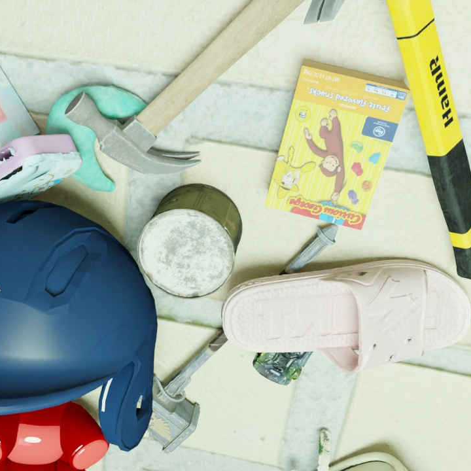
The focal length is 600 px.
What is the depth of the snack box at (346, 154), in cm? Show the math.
Opposite edges: (357, 72), (317, 219)
Physical size ~ 13.4 cm
Size in pixels = sqrt((357 - 317)**2 + (219 - 72)**2) = 152 px
Depth = focal length * physical size / size in pixels = 600 * 13.4 / 152 = 52.9 cm
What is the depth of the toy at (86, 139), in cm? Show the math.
Opposite edges: (116, 86), (79, 182)
Physical size ~ 9.8 cm
Size in pixels = sqrt((116 - 79)**2 + (182 - 86)**2) = 103 px
Depth = focal length * physical size / size in pixels = 600 * 9.8 / 103 = 57.1 cm
